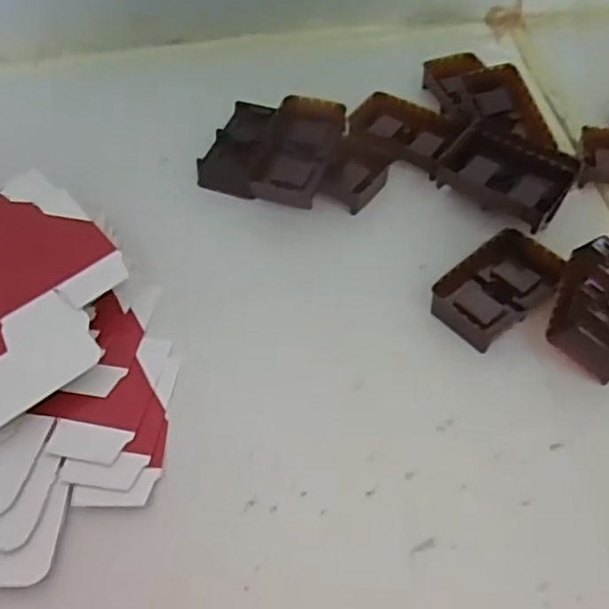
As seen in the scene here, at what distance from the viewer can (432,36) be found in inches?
27.33

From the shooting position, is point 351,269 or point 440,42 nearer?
point 351,269

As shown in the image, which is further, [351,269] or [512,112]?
[512,112]

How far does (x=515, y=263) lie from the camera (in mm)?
498

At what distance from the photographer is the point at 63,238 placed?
18.97 inches

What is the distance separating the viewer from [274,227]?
52.6 cm

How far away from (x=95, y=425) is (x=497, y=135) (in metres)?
0.382

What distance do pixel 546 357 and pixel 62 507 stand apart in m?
0.328

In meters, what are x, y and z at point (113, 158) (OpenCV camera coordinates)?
(-0.171, -0.132, 0.586)

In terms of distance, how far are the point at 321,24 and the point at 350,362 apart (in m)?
0.421

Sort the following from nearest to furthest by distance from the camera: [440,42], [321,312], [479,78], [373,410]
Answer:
[373,410] → [321,312] → [479,78] → [440,42]

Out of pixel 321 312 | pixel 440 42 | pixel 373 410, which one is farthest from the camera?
pixel 440 42

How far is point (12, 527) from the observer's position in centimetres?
38.1

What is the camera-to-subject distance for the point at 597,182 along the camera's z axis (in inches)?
22.02

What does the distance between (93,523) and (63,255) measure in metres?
0.195

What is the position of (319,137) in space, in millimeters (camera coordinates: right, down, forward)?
(12, -140, 547)

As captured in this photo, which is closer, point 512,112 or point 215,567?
point 215,567

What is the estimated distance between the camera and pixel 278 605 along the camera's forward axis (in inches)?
14.24

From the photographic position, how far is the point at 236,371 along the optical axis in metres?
0.450

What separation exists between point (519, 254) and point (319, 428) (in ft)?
0.669

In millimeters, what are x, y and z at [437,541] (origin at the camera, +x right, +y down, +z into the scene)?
(78, 138, 381)

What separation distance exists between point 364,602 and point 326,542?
0.128ft

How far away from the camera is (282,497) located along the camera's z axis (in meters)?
0.397
